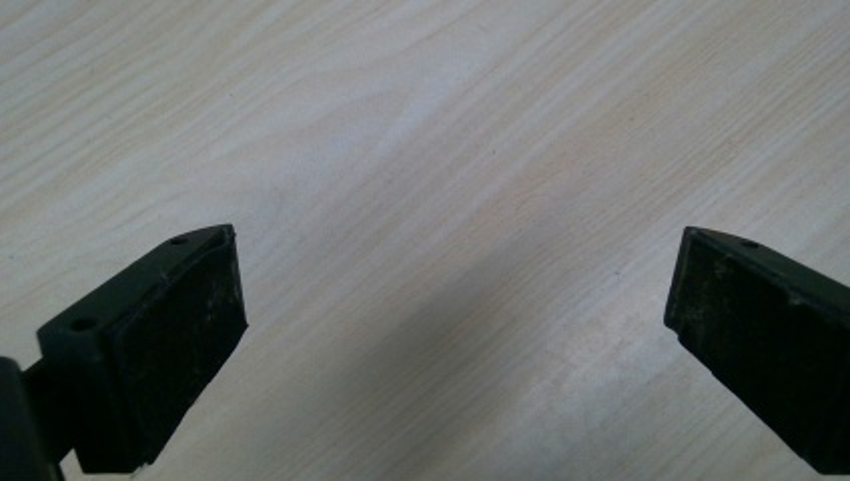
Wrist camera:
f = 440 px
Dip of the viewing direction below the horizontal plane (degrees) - 81 deg
